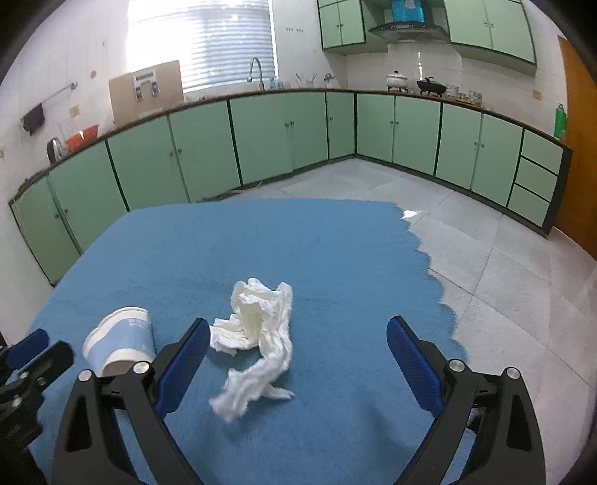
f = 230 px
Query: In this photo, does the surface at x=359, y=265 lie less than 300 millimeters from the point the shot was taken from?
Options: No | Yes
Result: Yes
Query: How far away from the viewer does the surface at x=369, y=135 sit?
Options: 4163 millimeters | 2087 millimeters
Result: 2087 millimeters
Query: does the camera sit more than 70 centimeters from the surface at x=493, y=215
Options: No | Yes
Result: Yes
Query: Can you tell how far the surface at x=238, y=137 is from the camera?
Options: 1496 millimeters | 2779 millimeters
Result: 1496 millimeters
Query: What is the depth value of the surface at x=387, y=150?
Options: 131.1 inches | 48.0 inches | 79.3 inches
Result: 79.3 inches
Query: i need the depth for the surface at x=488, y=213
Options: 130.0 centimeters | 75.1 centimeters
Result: 130.0 centimeters
